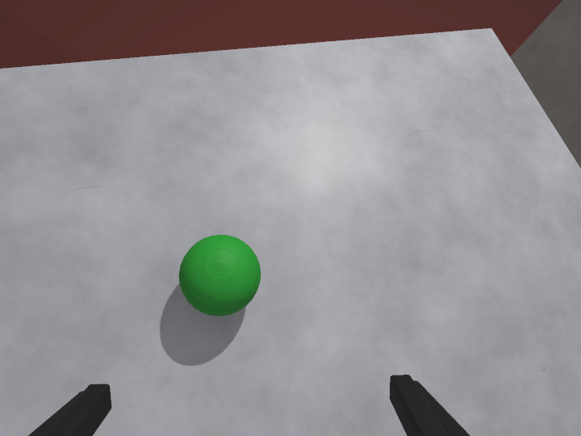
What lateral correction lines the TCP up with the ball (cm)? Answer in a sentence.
Taken left-right from the claw, the ball is located 2.9 cm left.
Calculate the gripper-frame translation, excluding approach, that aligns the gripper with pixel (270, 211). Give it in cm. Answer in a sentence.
Relative to where the gripper currently aims, pixel (270, 211) lies 0.1 cm right and 3.2 cm up.
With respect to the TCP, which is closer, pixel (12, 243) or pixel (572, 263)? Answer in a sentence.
In the comparison of pixel (12, 243) and pixel (572, 263), the gripper's nearest is pixel (12, 243).
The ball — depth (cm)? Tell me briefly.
The ball is at a depth of 22.8 cm.
